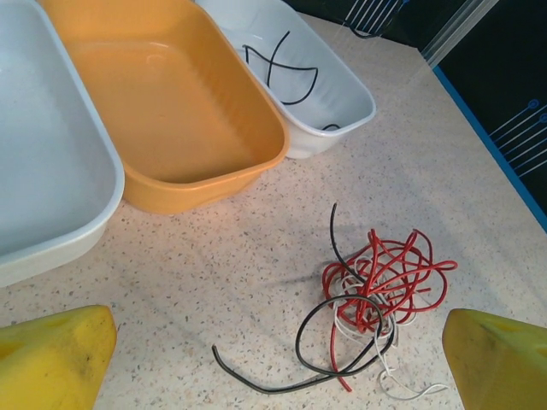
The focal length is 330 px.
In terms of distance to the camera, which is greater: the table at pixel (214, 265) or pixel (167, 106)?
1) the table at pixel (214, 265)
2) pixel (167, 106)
2)
